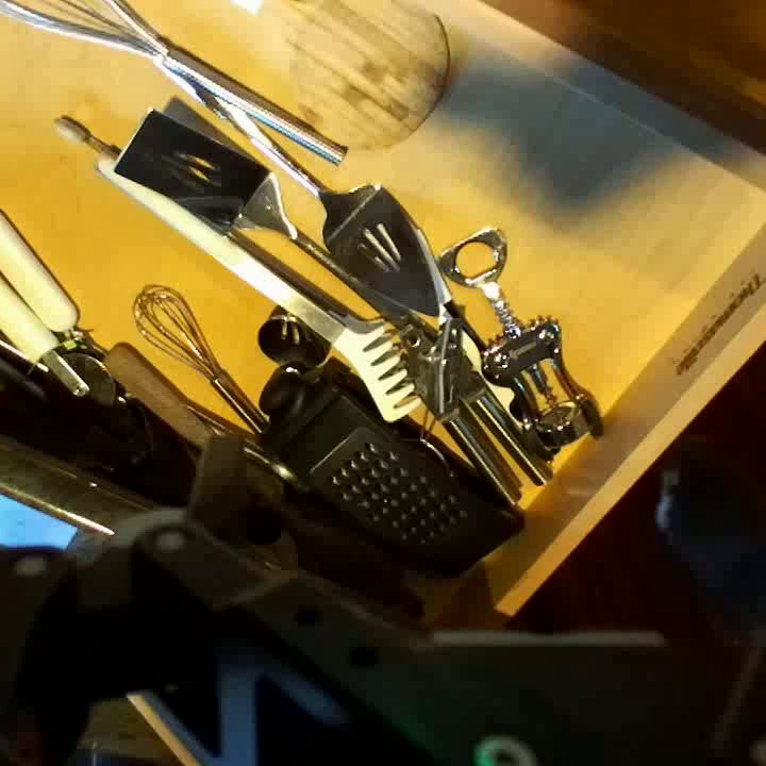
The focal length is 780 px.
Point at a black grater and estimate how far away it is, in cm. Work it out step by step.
Location: (399, 498)
Endpoints: (261, 397), (484, 555)
Size in pixels = √((484 - 261)² + (555 - 397)²) = 273 px
Actual size ≈ 23.2 cm
Distance = focal length × actual size / size in pixels = 780 × 23.2 / 273 = 66.3 cm
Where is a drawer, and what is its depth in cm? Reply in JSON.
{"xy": [678, 237], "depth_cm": 53.2}
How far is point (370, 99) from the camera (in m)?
0.510
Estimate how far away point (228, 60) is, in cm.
51.6
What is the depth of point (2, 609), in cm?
9.9
